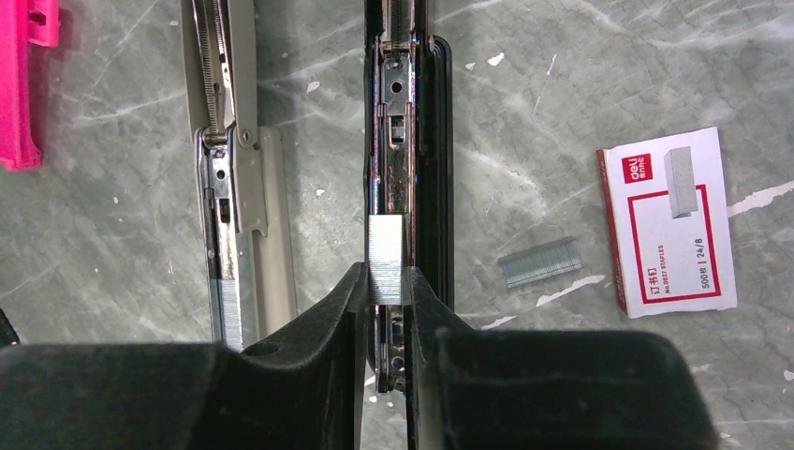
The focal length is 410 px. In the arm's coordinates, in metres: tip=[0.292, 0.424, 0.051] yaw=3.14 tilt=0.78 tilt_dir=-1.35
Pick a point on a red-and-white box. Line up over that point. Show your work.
Red-and-white box: at (663, 182)
Spot straight below the gripper: (388, 274)
Gap right in the picture ≈ 0.099 m
Gap up in the picture ≈ 0.033 m
Picture right, in the arm's axes = (cos(yaw), sin(yaw)) = (cos(3.14), sin(3.14)) = (-1.000, 0.002)
Picture up, in the arm's axes = (-sin(yaw), cos(yaw)) = (-0.002, -1.000)
Move = gap right * picture right + gap up * picture up = 0.099 * (-1.000, 0.002) + 0.033 * (-0.002, -1.000) = (-0.099, -0.033) m
New position = tip + move = (0.292, 0.424) + (-0.099, -0.033) = (0.193, 0.391) m
Length of the move = sqrt((-0.099)^2 + (-0.033)^2) = 0.104 m
Already lined up (within 0.02 m)? 0.104 >= 0.02, so no
